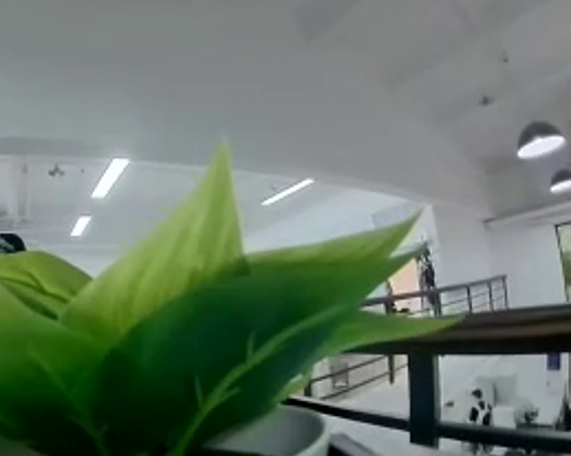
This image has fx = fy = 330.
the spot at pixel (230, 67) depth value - 265.6 cm.
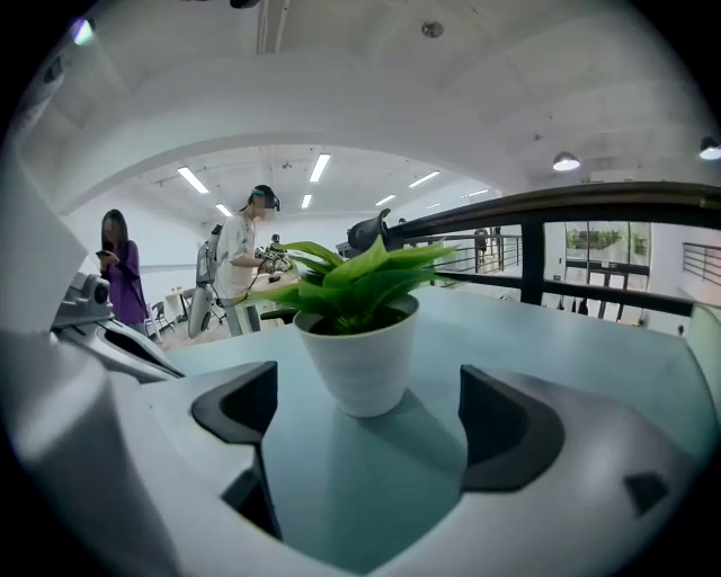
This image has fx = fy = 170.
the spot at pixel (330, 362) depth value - 11.0 cm.
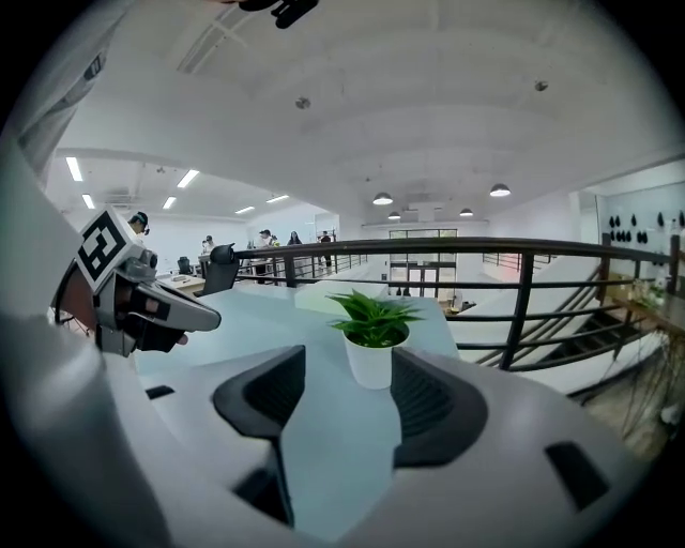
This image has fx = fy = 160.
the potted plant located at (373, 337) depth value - 23.5 cm.
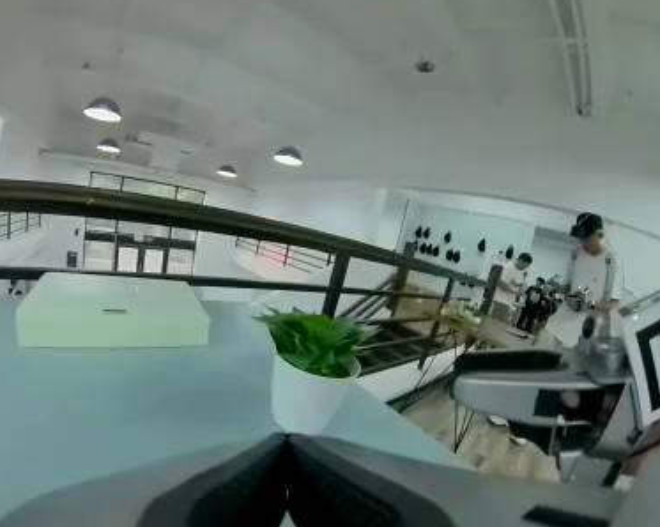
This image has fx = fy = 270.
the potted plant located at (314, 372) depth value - 28.2 cm.
